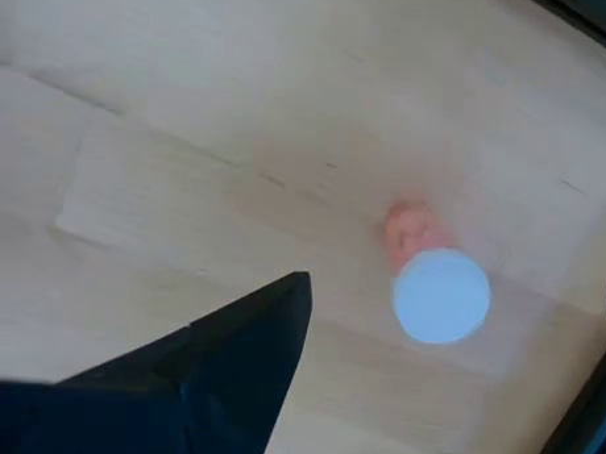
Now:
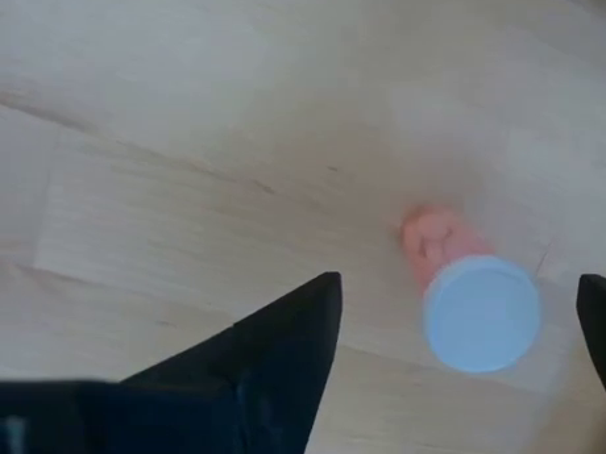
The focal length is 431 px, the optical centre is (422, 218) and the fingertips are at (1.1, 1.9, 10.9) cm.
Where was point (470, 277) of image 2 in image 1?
[434, 265]
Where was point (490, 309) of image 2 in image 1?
[447, 293]
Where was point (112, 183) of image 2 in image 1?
[134, 160]
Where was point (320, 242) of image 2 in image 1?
[311, 229]
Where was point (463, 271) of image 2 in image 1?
[428, 261]
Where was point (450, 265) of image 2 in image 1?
[419, 255]
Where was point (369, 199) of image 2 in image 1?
[357, 194]
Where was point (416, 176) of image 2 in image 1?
[400, 178]
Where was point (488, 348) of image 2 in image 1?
[443, 323]
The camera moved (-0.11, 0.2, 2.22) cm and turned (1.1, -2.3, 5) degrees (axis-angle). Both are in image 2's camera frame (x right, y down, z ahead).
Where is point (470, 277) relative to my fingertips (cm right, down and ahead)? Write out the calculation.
In image 1: (434, 265)
Lens distortion: small
Corrected for the turn = (434, 265) rotated by (-1.1, 2.3, -5) degrees = (456, 272)
Disparity in x = 456 − 470 = -14 px
Pixels from centre = 456 − 422 = 34 px
Depth = (focal length × move right − pixels from centre × move ahead) ÷ disparity = (431 × (-0.11) − 34 × 2.22) ÷ (-14) = (-47.41 − 75.48) ÷ (-14) = -122.89 ÷ (-14) = 8.8 cm
Right of the camera = (x − centre x) × depth ÷ focal length = (470 − 422) × 8.8 ÷ 431 = 1.0 cm
Down from the camera = (y − centre y) × depth ÷ focal length = (277 − 218) × 8.8 ÷ 431 = 1.2 cm
Offset = (right, down, depth) − fingertips = (1.0, 1.2, 8.8) − (1.1, 1.9, 10.9) = (-0.1, -0.7, -2.1) cm
Would the fingertips close on that exact spot? maybe
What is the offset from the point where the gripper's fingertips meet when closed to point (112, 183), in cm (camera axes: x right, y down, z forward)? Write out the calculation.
In image 1: (134, 160)
Lens distortion: small
Corrected for the turn = (134, 160) rotated by (-1.1, 2.3, -5) degrees = (155, 194)
Disparity in x = 155 − 112 = 43 px
Pixels from centre = 155 − 422 = -267 px
Depth = (focal length × move right − pixels from centre × move ahead) ÷ disparity = (431 × (-0.11) − (-267) × 2.22) ÷ 43 = (-47.41 − (-592.74)) ÷ 43 = 545.33 ÷ 43 = 12.7 cm
Right of the camera ≈ -9.3 cm
Down from the camera ≈ -1.0 cm
Offset = (right, down, depth) − fingertips = (-9.3, -1.0, 12.7) − (1.1, 1.9, 10.9) = (-10.4, -2.9, 1.8) cm
Would the fingertips close on that exact spot? no
